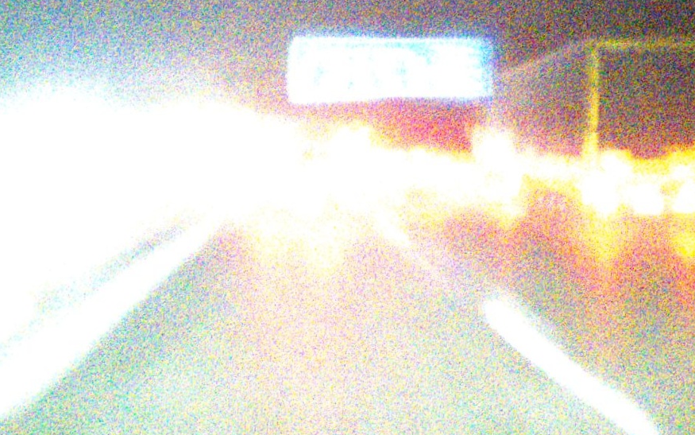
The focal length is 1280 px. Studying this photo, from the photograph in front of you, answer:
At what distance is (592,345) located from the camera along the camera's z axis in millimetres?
9993

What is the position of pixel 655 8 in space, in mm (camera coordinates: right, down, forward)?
(6252, -4038, 25873)

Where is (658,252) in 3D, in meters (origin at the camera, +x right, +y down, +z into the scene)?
(6.32, 0.67, 26.15)

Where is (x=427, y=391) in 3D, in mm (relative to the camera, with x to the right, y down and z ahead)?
(523, 1081, 8454)

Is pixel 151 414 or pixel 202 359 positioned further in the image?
pixel 202 359

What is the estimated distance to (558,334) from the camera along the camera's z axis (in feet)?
36.5

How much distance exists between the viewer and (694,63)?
2610 centimetres

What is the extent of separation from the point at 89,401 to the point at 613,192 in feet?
63.8

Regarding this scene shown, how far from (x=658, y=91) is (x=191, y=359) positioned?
18.5 m

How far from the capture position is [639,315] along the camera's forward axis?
12797 mm

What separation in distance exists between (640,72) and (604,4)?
1514 mm

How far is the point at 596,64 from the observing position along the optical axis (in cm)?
2596

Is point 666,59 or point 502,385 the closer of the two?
point 502,385

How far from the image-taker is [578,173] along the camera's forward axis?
26154 mm

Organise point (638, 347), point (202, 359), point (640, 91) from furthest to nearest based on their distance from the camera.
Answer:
point (640, 91)
point (638, 347)
point (202, 359)

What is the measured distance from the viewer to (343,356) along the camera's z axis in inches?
382

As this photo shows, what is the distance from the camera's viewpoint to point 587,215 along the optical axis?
2629 centimetres

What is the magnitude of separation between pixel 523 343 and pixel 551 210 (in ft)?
51.5

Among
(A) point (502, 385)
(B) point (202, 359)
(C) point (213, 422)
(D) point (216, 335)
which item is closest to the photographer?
(C) point (213, 422)

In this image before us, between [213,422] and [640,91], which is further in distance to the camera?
[640,91]

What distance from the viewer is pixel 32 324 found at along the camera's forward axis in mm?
11211

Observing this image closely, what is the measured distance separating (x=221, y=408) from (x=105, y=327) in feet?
13.8

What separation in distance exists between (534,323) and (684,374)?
2.82 m
